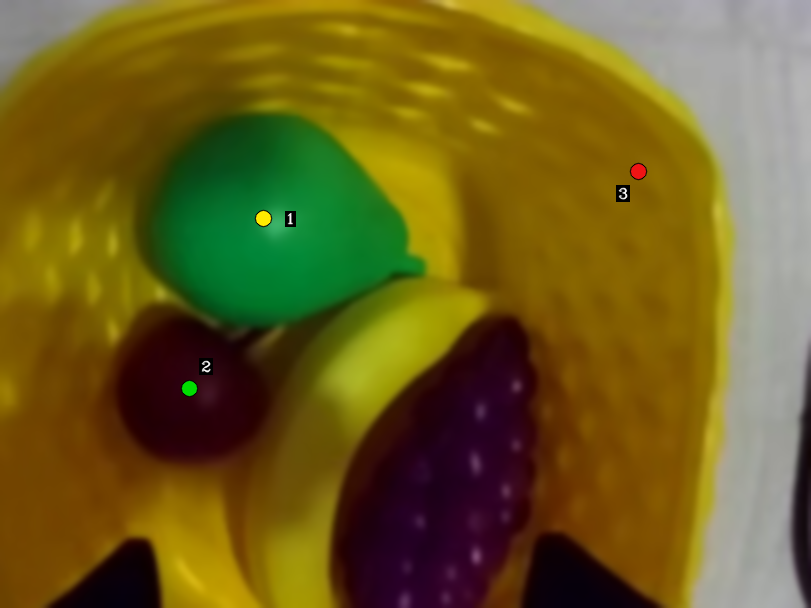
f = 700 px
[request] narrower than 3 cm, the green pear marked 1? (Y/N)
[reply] N
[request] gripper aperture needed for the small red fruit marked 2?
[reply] 4.7 cm
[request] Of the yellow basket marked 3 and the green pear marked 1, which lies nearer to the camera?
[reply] the yellow basket
